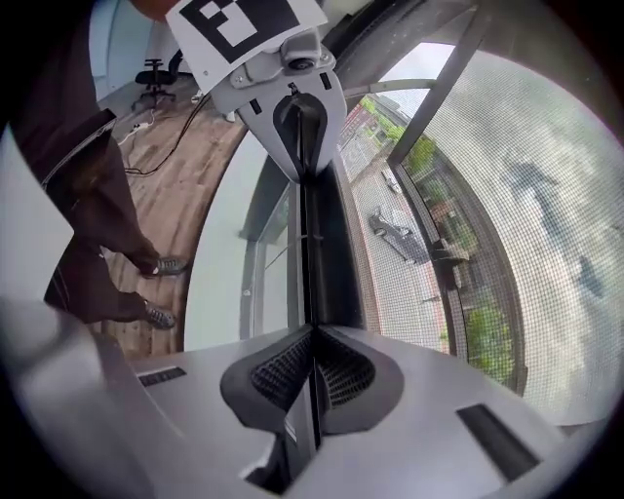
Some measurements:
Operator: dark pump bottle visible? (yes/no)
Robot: No.
